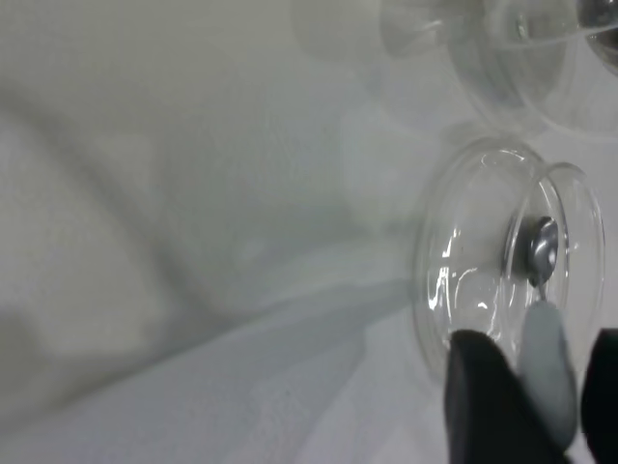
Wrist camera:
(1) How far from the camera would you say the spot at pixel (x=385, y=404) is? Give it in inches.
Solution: 6.9 inches or so.
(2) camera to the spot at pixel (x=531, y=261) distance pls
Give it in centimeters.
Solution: The spot at pixel (x=531, y=261) sits about 23.0 centimeters away.
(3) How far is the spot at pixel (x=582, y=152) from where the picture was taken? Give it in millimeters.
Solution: Estimated at 265 millimeters.
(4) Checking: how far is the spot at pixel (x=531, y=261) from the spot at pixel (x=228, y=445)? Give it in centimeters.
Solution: Roughly 14.6 centimeters.
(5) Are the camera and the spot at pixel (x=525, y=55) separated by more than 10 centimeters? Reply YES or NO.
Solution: YES
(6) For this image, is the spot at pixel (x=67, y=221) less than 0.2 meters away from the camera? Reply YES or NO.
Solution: YES
